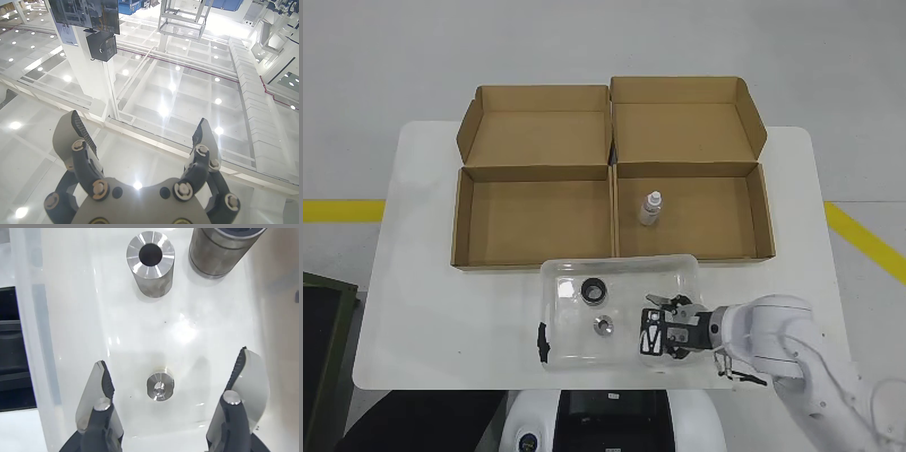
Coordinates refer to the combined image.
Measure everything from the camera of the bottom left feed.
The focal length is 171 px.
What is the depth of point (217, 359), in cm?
18.7
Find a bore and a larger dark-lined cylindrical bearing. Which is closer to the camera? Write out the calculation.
Bore: pixel (150, 254), depth: about 13.5 cm
Larger dark-lined cylindrical bearing: pixel (228, 232), depth: about 11.0 cm
Compare the depths: 11.0 < 13.5
Answer: larger dark-lined cylindrical bearing
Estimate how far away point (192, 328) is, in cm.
18.4
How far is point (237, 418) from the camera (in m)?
0.078
